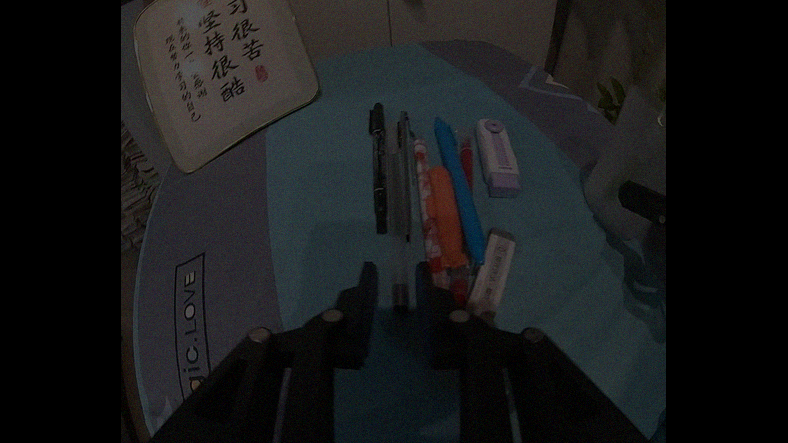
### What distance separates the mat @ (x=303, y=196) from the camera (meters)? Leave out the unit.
0.166

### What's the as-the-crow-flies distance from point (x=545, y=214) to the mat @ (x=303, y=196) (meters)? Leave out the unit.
0.171

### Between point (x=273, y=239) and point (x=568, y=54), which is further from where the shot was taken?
point (x=568, y=54)

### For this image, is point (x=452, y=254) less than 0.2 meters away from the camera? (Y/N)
Y

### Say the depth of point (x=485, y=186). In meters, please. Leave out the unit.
0.160

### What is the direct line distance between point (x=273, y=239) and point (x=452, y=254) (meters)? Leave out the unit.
0.113

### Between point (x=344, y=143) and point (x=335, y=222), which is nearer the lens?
point (x=335, y=222)

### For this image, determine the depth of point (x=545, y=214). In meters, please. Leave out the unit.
0.143

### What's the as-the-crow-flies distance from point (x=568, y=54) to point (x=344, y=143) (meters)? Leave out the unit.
0.883

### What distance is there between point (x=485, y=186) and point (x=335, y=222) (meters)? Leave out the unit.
0.105

